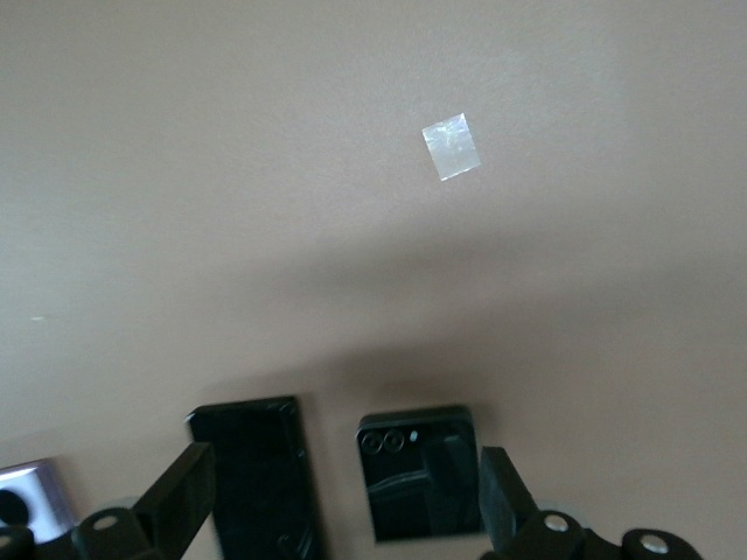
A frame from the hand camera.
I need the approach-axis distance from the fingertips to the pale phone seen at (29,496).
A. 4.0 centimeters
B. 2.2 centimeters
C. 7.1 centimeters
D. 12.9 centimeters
D
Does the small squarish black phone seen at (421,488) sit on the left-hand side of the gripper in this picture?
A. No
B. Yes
A
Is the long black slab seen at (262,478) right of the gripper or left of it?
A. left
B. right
A
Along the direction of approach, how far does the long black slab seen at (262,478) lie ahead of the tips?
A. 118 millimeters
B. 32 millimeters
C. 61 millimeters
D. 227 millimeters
A
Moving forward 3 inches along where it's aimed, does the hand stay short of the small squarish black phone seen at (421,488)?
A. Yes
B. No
A
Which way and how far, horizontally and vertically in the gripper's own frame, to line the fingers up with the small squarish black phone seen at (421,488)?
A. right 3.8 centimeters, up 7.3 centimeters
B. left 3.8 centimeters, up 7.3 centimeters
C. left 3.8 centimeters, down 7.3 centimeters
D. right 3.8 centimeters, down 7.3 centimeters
D
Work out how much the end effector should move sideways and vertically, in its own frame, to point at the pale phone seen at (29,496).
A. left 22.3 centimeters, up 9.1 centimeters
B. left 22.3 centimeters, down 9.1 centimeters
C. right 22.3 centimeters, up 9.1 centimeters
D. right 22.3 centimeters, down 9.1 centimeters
B
